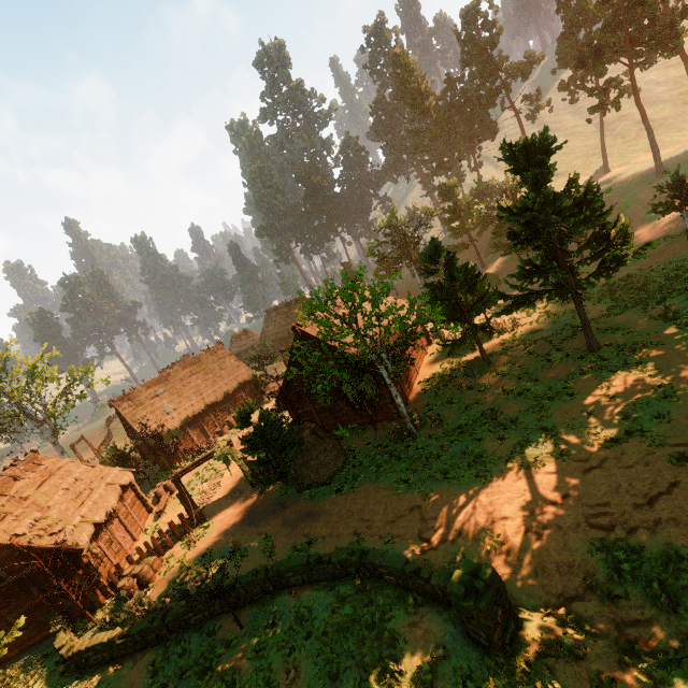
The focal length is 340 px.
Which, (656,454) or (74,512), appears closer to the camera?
(656,454)

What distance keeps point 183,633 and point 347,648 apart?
24.8 feet

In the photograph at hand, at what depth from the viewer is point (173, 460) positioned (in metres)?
32.8

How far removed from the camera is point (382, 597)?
11.9 m

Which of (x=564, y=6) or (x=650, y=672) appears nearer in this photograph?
(x=650, y=672)

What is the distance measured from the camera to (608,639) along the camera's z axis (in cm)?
857

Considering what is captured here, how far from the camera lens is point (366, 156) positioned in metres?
76.4

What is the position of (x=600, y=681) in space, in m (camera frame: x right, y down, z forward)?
(5.65, 7.42, 7.58)

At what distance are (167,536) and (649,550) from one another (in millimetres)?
21920

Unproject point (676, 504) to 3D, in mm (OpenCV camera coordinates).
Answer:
(9944, 4803, 10281)

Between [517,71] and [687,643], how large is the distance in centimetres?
6676

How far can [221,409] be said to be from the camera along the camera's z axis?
36500 millimetres

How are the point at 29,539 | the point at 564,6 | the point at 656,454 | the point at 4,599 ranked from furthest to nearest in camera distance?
the point at 564,6
the point at 4,599
the point at 29,539
the point at 656,454

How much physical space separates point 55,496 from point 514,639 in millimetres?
24079

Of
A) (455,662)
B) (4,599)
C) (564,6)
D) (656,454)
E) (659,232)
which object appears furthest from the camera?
(564,6)

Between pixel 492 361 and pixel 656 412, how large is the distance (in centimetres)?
967

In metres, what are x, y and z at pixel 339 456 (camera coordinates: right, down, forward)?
(-0.29, 6.65, 20.38)

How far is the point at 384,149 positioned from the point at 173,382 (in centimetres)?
5964

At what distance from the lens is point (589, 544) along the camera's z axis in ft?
34.3

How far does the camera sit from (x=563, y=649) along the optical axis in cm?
820

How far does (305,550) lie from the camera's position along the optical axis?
15.5 m

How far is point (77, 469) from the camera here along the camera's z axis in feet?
76.0
